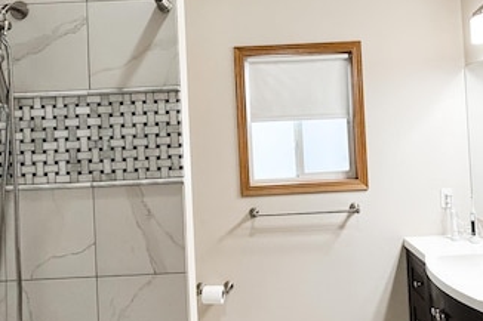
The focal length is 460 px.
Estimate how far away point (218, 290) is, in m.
2.664
